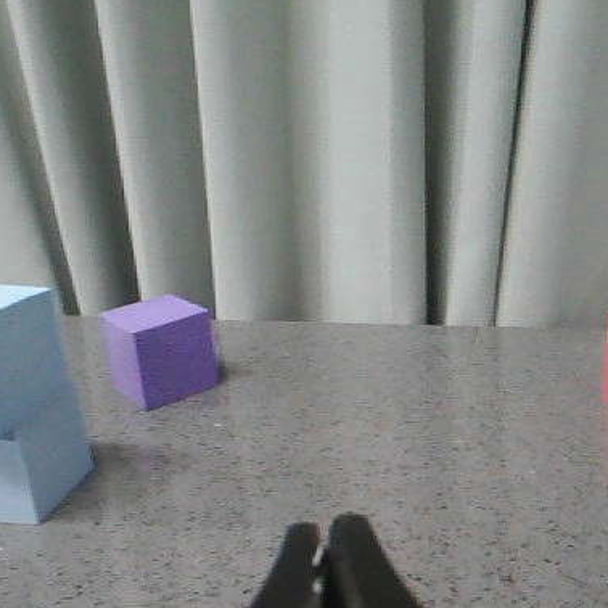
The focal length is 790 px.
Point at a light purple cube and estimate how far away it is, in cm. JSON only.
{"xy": [160, 348], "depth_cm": 55.2}
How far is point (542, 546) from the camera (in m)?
0.388
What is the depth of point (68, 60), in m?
0.687
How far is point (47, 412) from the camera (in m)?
0.440
